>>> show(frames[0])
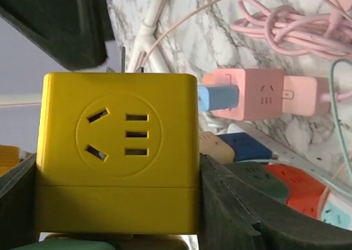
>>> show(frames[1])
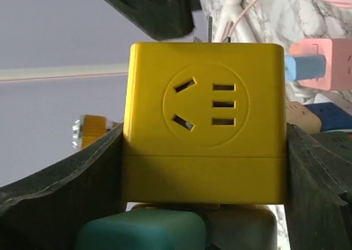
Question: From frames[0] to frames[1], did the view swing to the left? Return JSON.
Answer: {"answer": "yes"}

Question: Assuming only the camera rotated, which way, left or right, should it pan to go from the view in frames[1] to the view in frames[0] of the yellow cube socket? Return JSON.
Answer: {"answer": "right"}

